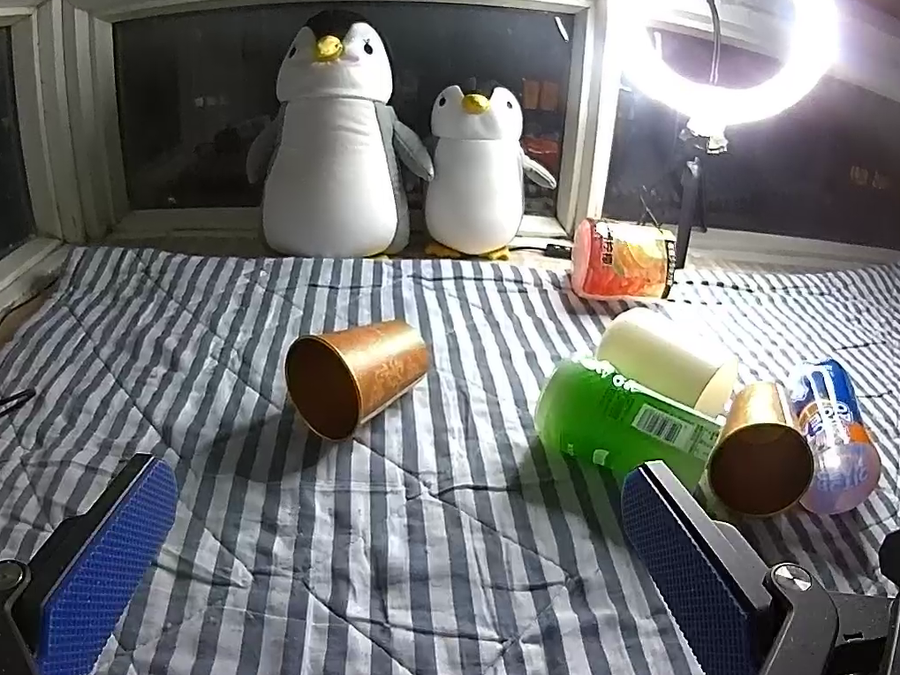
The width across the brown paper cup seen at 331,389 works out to 6.2 centimetres.
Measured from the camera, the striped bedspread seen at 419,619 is 24.1 centimetres away.
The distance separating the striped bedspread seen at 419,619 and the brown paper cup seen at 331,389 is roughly 18.5 centimetres.
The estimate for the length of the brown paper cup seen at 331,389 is 10.0 centimetres.
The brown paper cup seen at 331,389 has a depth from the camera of 38.7 centimetres.
